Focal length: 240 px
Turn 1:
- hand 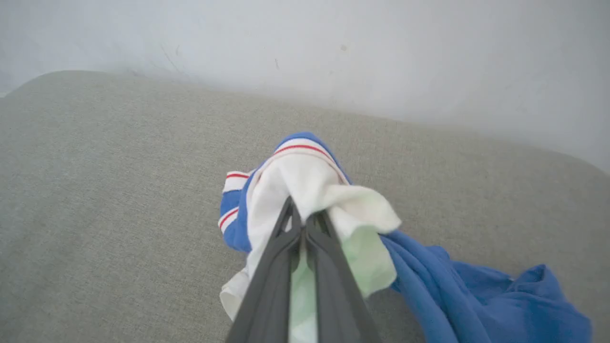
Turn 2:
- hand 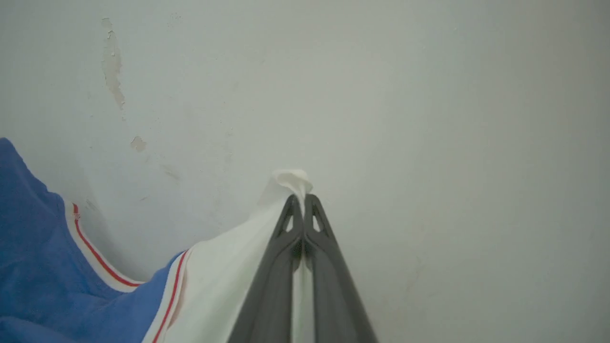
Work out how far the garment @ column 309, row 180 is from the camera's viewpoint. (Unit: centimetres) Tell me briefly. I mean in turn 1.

About 9.9 cm from the camera.

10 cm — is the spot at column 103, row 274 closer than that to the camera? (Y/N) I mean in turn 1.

N

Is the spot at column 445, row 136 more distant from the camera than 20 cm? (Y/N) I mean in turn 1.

Y

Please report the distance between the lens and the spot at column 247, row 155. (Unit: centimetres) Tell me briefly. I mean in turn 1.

About 30.2 cm.

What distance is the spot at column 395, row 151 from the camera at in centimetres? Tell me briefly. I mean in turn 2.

21.3 cm.

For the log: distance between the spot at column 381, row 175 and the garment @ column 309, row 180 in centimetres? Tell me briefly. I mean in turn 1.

About 21.0 cm apart.

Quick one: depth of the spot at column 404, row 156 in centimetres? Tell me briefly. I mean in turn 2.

21.3 cm.

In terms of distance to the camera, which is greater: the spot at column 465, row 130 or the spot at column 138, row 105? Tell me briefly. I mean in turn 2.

The spot at column 138, row 105.

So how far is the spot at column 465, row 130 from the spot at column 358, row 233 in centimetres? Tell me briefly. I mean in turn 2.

About 13.3 cm apart.

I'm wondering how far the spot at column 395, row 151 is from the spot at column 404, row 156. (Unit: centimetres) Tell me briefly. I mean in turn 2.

The distance is about 0.8 cm.

